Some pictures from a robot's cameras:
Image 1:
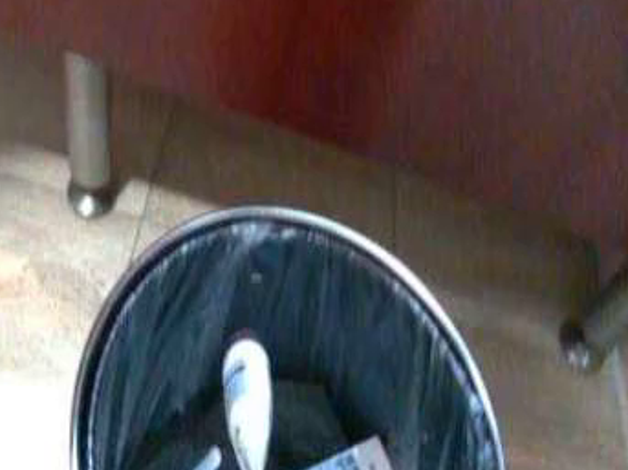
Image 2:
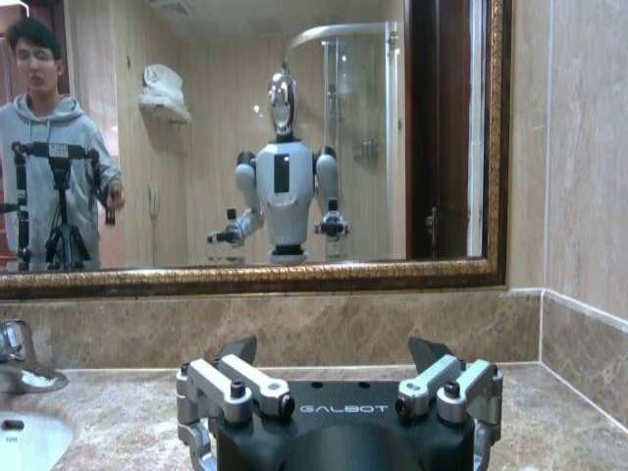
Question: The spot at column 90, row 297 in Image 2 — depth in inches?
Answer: 29.0

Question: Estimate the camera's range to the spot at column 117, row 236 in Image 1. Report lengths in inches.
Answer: 25.2

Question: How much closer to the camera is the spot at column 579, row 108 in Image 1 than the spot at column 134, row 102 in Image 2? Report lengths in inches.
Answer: 72.5

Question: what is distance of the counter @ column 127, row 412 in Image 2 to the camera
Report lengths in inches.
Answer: 23.4

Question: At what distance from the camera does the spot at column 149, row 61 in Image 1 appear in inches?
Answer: 19.3

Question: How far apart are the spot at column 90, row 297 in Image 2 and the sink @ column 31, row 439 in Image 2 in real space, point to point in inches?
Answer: 10.2

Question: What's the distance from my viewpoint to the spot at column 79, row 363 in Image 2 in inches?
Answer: 29.4

